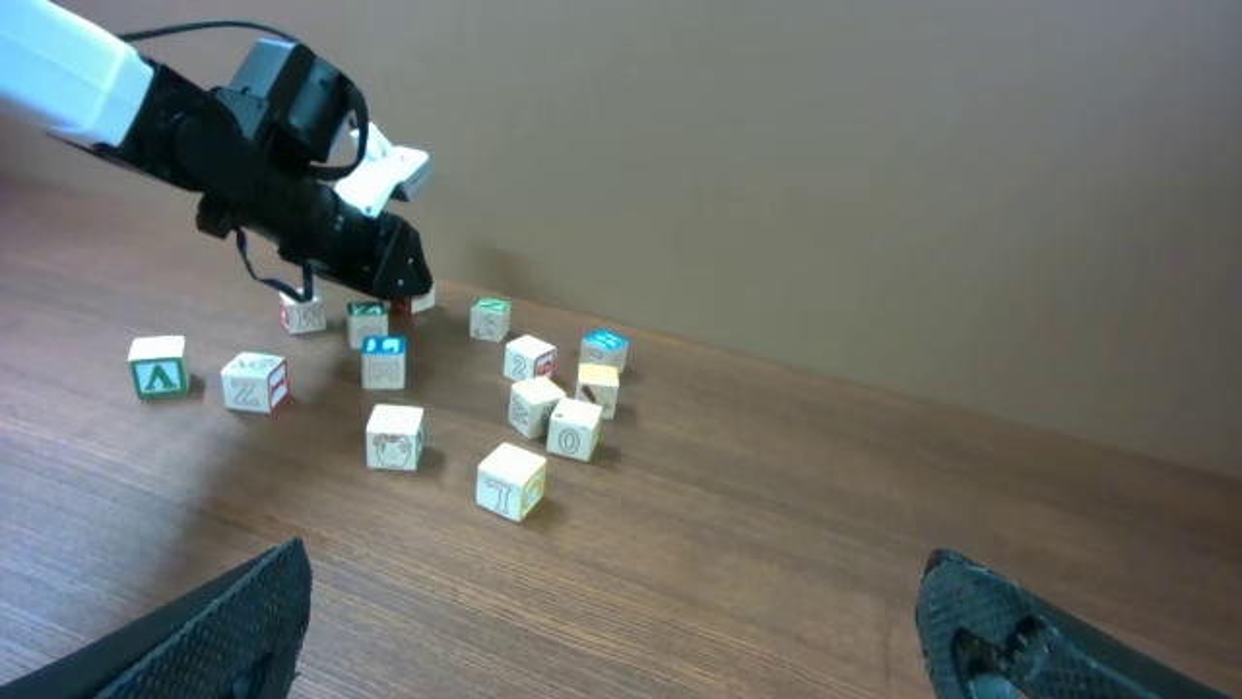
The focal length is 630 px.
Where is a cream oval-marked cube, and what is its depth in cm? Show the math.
Pixel: (507, 488)
Edges: (477, 469), (542, 493)
Span in pixels = sqrt((542 - 477)**2 + (493 - 469)**2) = 69 px
Physical span ~ 4.1 cm
Distance from the camera = focal length * physical span / span in pixels = 630 * 4.1 / 69 = 37.4 cm
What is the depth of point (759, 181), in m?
0.56
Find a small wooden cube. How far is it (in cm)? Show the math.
Pixel: (158, 352)
Edges: (155, 336), (162, 396)
Span in pixels = sqrt((162 - 155)**2 + (396 - 336)**2) = 60 px
Physical span ~ 4.1 cm
Distance from the camera = focal length * physical span / span in pixels = 630 * 4.1 / 60 = 43.0 cm
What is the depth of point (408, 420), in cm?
39.0
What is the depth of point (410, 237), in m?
0.51
